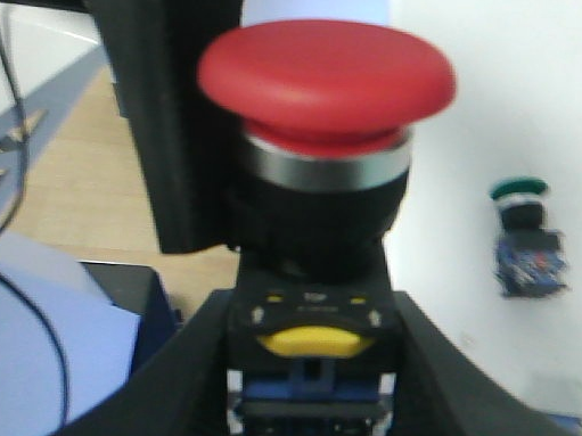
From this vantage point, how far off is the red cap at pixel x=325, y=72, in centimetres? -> 8.2 centimetres.
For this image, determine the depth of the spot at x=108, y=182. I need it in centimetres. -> 121.5 centimetres.
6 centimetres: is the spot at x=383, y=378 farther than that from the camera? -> Yes.
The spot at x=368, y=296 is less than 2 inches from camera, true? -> No.
